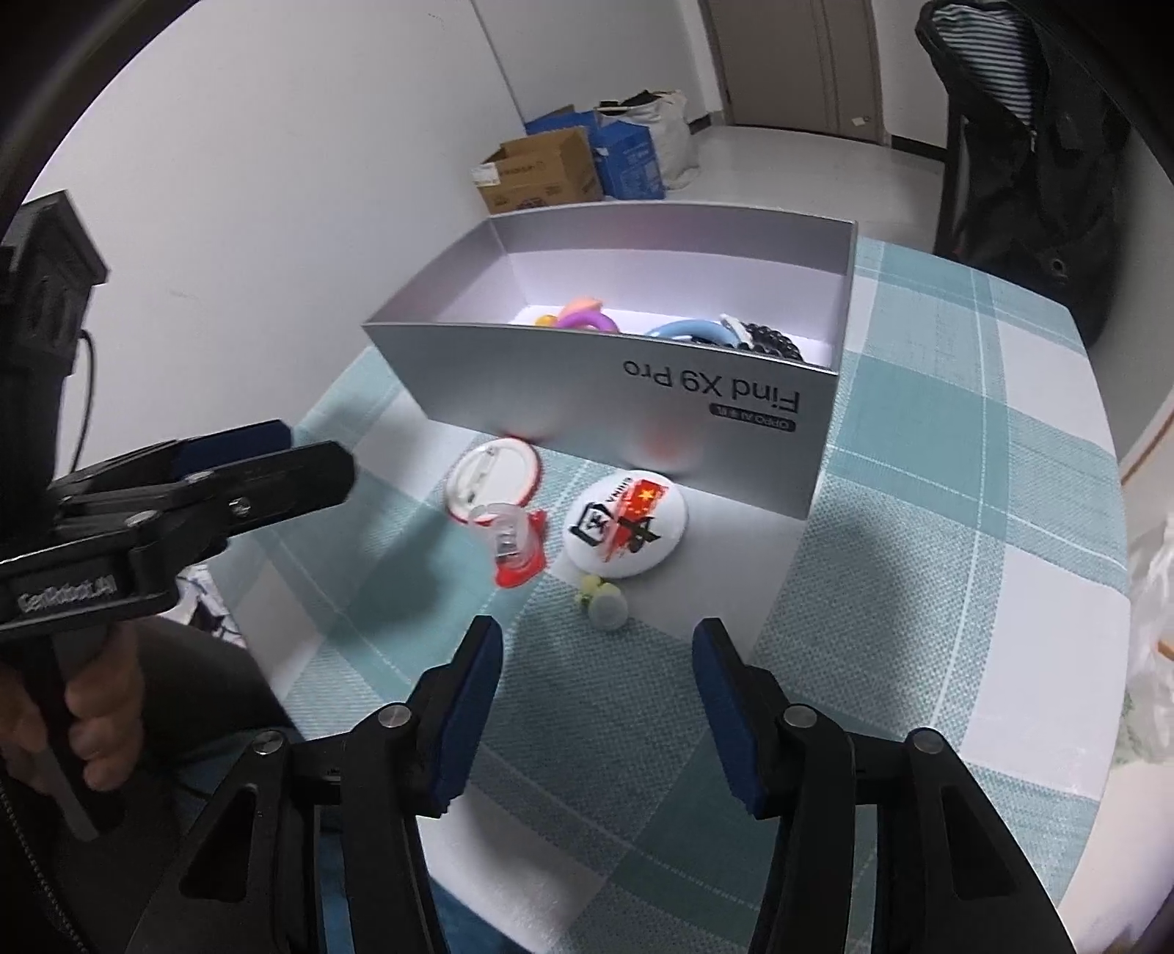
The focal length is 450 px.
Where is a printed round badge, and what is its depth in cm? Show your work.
Position in the image: (629, 518)
Endpoints: (580, 568), (669, 480)
Size in pixels = √((669 − 580)² + (568 − 480)²) = 125 px
Actual size ≈ 4.1 cm
Depth = focal length × actual size ÷ size in pixels = 450 × 4.1 ÷ 125 = 14.8 cm
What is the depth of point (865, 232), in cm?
90.3
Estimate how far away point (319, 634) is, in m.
0.16
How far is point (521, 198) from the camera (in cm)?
90.9
